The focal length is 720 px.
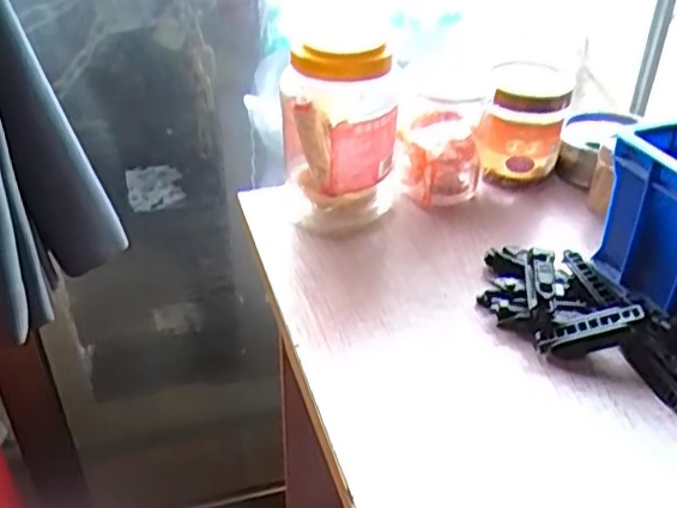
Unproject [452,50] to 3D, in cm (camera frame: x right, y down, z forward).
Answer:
(16.9, -30.1, 106.3)

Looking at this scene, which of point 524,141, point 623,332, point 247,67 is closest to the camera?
point 623,332

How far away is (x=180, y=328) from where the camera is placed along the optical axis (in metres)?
1.397

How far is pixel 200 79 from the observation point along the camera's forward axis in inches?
35.25

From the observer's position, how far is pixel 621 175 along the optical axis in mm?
553

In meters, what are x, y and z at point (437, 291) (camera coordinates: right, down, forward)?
(0.081, 0.031, 0.586)

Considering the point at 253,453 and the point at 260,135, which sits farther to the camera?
the point at 253,453

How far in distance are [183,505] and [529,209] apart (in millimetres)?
917

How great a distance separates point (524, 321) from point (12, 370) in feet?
3.353

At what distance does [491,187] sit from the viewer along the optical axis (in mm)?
700

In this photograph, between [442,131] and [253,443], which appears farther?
[253,443]

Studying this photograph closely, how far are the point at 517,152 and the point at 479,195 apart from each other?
0.054 m

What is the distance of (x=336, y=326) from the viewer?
1.804 feet

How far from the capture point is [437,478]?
1.642 ft

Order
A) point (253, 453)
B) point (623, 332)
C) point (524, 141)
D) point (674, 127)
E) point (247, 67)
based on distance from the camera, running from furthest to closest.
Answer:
point (253, 453)
point (247, 67)
point (524, 141)
point (674, 127)
point (623, 332)

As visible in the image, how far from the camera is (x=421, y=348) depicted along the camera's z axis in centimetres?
54.5

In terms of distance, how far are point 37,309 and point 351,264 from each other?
343 millimetres

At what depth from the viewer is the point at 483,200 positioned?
27.43 inches

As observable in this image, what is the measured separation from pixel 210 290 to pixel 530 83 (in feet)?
2.101

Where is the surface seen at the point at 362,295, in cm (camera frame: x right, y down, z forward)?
(1.9, 3.4, 58.2)

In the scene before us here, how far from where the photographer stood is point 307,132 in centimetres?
60.2

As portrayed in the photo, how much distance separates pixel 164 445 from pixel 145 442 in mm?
56

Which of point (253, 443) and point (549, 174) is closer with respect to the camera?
point (549, 174)
